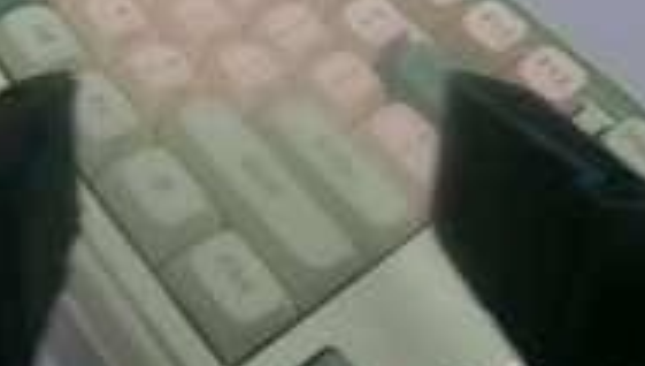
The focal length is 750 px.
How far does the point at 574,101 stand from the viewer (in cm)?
19.9

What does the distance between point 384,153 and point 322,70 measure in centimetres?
2.5

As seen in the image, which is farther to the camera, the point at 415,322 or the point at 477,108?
the point at 415,322

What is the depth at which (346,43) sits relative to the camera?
19.2 cm

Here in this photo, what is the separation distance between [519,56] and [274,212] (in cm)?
8.8

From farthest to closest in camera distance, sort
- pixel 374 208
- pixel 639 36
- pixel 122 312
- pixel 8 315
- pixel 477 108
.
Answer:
1. pixel 639 36
2. pixel 374 208
3. pixel 122 312
4. pixel 477 108
5. pixel 8 315

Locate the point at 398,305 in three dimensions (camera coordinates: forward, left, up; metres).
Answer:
(0.159, -0.014, -0.024)

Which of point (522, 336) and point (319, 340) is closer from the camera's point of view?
point (522, 336)

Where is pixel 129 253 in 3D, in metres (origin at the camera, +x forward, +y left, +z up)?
(0.145, 0.038, -0.014)

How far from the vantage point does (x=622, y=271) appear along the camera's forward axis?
0.259ft

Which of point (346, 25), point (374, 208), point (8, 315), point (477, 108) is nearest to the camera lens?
point (8, 315)

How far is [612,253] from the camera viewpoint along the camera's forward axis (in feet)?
0.256

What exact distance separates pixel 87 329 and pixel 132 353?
0.053 feet

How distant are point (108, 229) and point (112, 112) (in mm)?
26

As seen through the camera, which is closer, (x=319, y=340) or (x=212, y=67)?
(x=319, y=340)

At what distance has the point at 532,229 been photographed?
86 mm

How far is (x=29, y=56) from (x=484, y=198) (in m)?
0.107

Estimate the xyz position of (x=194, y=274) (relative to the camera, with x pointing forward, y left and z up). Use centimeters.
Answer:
(14.2, 2.4, -1.7)

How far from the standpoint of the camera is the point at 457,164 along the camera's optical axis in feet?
0.333

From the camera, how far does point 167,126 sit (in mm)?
160

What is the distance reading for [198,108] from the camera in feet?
0.531

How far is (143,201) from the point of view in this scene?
0.479 feet
